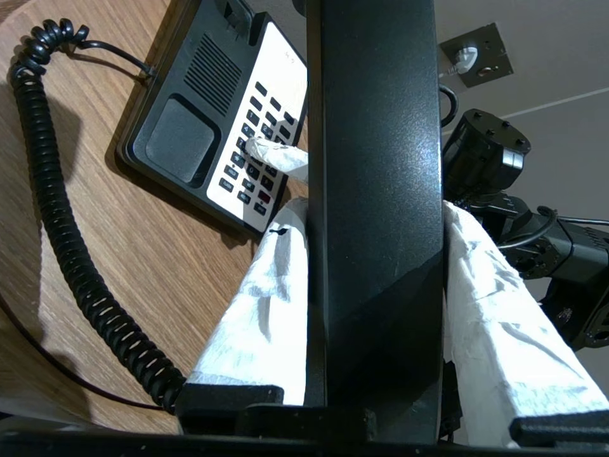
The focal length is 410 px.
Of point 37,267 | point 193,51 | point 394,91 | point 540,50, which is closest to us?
point 394,91

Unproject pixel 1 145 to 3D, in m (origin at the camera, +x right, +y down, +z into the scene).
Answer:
(-0.181, -0.050, 0.262)

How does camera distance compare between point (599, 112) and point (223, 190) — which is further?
point (599, 112)

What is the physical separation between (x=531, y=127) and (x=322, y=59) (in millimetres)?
970

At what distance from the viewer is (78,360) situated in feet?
0.907

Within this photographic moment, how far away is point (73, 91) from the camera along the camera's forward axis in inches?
11.98

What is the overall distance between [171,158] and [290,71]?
17.6 centimetres

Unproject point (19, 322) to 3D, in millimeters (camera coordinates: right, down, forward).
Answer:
(-166, 55, 253)

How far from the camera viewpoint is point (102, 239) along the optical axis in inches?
11.98

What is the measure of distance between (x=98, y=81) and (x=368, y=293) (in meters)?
0.306

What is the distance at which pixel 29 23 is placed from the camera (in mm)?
282

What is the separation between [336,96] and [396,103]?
0.015 m

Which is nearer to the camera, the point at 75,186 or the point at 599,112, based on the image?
the point at 75,186

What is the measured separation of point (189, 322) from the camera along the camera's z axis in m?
0.351

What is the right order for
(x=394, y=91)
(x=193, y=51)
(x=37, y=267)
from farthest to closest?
(x=193, y=51)
(x=37, y=267)
(x=394, y=91)

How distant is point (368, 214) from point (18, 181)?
0.834ft

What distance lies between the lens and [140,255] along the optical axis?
32.6 centimetres

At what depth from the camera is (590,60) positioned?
0.723 meters

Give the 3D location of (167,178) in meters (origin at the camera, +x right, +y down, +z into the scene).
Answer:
(-0.102, -0.038, 0.322)

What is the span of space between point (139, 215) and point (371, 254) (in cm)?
27.4

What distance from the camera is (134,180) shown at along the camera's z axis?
33.1 centimetres

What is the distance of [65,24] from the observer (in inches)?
11.58
